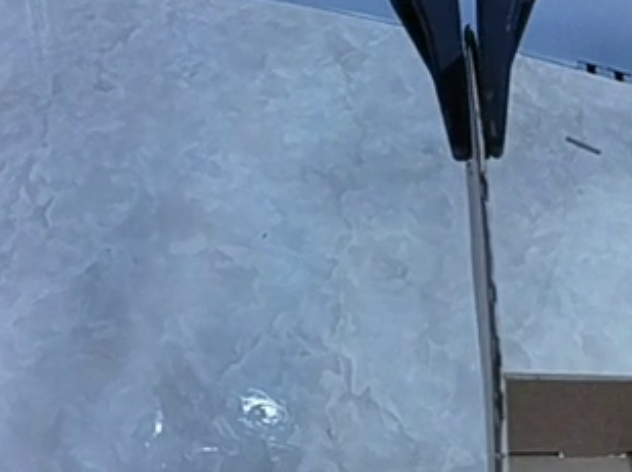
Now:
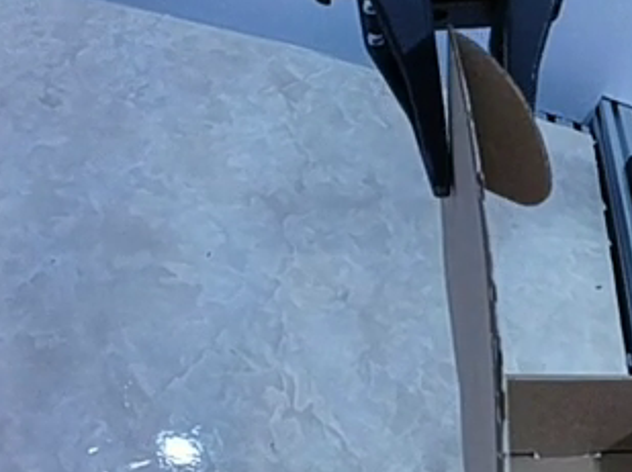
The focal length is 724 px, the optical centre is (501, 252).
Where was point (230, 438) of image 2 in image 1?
[286, 424]
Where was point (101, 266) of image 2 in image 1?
[156, 253]
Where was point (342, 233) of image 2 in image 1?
[402, 208]
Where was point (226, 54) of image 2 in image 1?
[281, 25]
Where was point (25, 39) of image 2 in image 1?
[77, 24]
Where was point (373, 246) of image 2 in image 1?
[433, 219]
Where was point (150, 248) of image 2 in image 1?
[206, 232]
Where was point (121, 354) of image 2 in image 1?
[178, 342]
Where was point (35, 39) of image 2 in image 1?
[87, 23]
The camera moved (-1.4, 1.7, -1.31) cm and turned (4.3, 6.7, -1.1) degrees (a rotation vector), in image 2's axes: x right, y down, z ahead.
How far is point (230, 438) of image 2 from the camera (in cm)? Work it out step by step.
In image 1: (286, 424)
Lens distortion: too large to triangulate
Depth by eye ≈ 35.1 cm
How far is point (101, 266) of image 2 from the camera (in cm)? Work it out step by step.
In image 1: (156, 253)
Lens distortion: too large to triangulate
Depth by eye ≈ 39.5 cm
